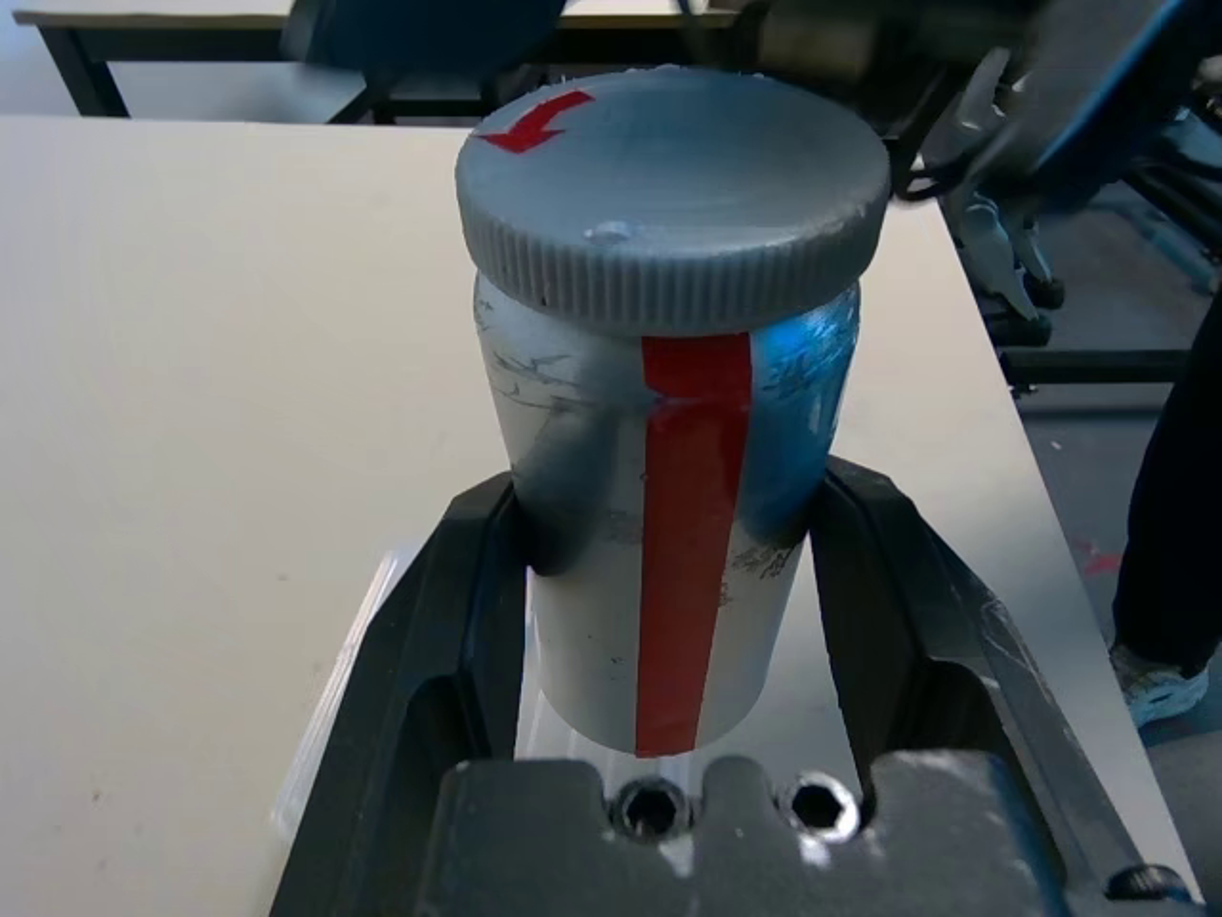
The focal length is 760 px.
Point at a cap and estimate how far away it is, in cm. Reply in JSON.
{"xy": [673, 201], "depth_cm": 7.9}
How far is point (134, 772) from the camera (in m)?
0.230
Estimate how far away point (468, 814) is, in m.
0.061
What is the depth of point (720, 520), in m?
0.098
